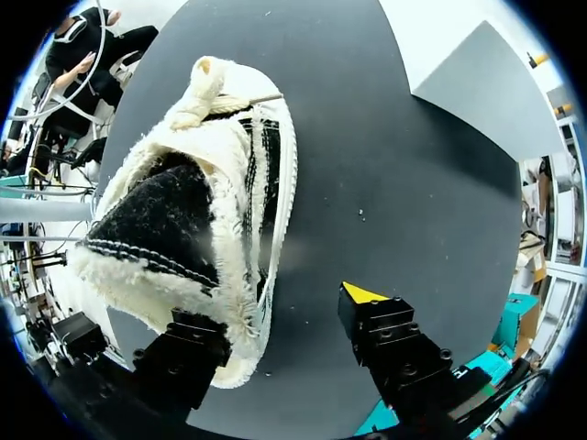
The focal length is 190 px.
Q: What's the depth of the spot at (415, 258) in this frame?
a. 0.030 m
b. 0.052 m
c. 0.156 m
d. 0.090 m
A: c
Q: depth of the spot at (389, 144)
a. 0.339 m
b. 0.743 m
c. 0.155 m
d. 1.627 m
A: c
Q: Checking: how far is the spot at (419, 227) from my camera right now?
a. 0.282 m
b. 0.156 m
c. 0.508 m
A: b
